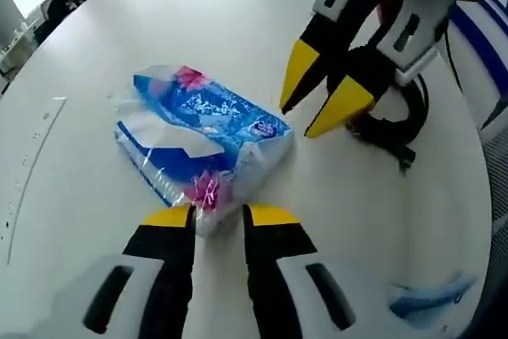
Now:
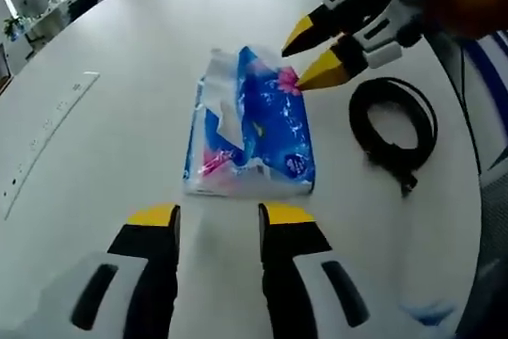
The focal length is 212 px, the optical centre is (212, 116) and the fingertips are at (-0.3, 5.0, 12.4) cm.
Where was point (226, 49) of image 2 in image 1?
[189, 46]
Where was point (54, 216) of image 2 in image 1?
[49, 252]
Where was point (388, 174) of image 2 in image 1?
[382, 151]
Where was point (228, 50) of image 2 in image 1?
[191, 46]
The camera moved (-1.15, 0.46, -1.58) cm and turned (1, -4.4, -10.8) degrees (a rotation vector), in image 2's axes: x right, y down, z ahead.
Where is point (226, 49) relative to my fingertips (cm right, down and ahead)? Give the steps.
Match in image 1: (189, 46)
Lens distortion: small
Corrected for the turn = (189, 46) rotated by (-1, 4.4, 10.8) degrees = (218, 49)
Shift in x = 218 − 226 = -8 px, too small to triangulate
Depth by eye ≈ 28.5 cm
Right of the camera ≈ 2.0 cm
Down from the camera ≈ -9.4 cm
Offset = (right, down, depth) − fingertips = (2.0, -9.4, 28.5) − (-0.3, 5.0, 12.4) = (2.3, -14.4, 16.1) cm
Is that point where the fingertips would close? no
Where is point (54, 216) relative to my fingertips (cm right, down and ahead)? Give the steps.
Match in image 1: (49, 252)
Lens distortion: too large to triangulate
Depth by eye ≈ 16.7 cm
Right of the camera ≈ -17.6 cm
Down from the camera ≈ 11.1 cm
Offset = (right, down, depth) − fingertips = (-17.6, 11.1, 16.7) − (-0.3, 5.0, 12.4) = (-17.3, 6.1, 4.3) cm
Is that point where the fingertips would close? no
